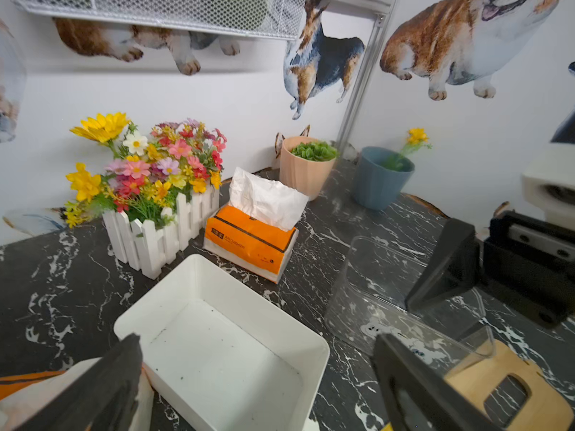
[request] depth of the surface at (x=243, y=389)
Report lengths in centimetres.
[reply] 30.7 centimetres
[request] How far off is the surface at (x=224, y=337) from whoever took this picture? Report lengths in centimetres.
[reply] 34.9 centimetres
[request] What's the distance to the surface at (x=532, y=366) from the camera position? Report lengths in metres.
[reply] 0.435 metres
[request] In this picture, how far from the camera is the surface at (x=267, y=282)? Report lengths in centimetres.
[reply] 43.8 centimetres
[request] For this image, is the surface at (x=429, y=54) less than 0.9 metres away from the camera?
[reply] Yes
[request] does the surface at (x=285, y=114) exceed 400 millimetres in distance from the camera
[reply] Yes
